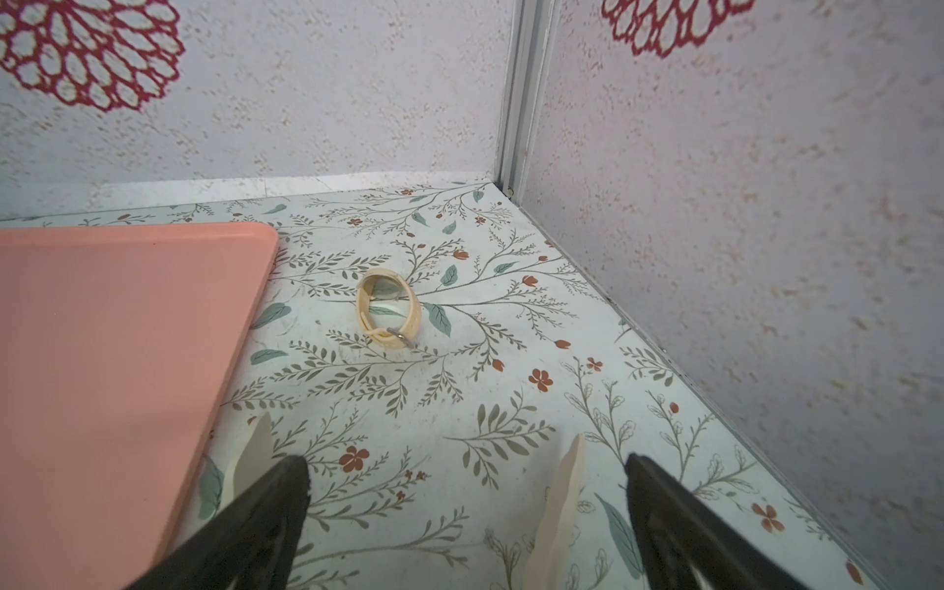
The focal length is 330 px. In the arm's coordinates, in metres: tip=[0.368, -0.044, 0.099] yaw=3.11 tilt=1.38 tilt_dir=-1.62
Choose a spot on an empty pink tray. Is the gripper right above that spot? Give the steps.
Empty pink tray: at (112, 332)
Spot straight below the gripper: (456, 573)
Gap right in the picture ≈ -0.235 m
Gap up in the picture ≈ 0.117 m
Picture right, in the arm's axes = (cos(yaw), sin(yaw)) = (cos(3.11), sin(3.11)) = (-1.000, 0.032)
Picture up, in the arm's axes = (-sin(yaw), cos(yaw)) = (-0.032, -1.000)
Move = gap right × picture right + gap up × picture up = -0.235 × (-1.000, 0.032) + 0.117 × (-0.032, -1.000) = (0.231, -0.125) m
New position = tip + move = (0.368, -0.044) + (0.231, -0.125) = (0.599, -0.169) m
Length of the move = √(0.231² + (-0.125)²) = 0.263 m
Lined up (within 0.02 m)? 0.263 ≥ 0.02, so no
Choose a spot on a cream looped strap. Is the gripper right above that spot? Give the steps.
Cream looped strap: at (389, 311)
Spot straight below the gripper: (456, 573)
Gap right in the picture ≈ -0.058 m
Gap up in the picture ≈ 0.156 m
Picture right, in the arm's axes = (cos(yaw), sin(yaw)) = (cos(3.11), sin(3.11)) = (-1.000, 0.032)
Picture up, in the arm's axes = (-sin(yaw), cos(yaw)) = (-0.032, -1.000)
Move = gap right × picture right + gap up × picture up = -0.058 × (-1.000, 0.032) + 0.156 × (-0.032, -1.000) = (0.053, -0.158) m
New position = tip + move = (0.368, -0.044) + (0.053, -0.158) = (0.421, -0.202) m
Length of the move = √(0.053² + (-0.158)²) = 0.167 m
Lined up (within 0.02 m)? 0.167 ≥ 0.02, so no
